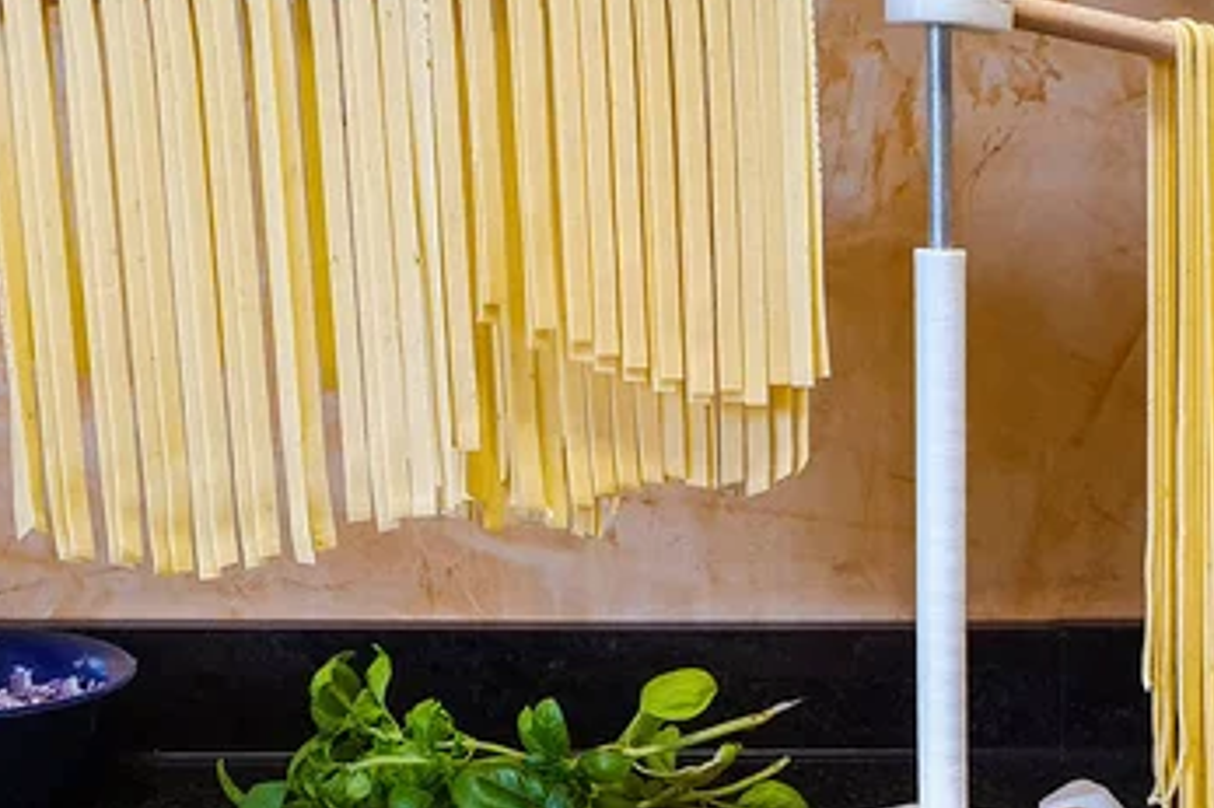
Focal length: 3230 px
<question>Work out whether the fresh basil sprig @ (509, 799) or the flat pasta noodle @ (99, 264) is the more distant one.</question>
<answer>That's the fresh basil sprig.</answer>
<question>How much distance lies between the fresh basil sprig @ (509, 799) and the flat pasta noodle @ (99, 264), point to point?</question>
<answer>Approximately 26.8 centimeters.</answer>
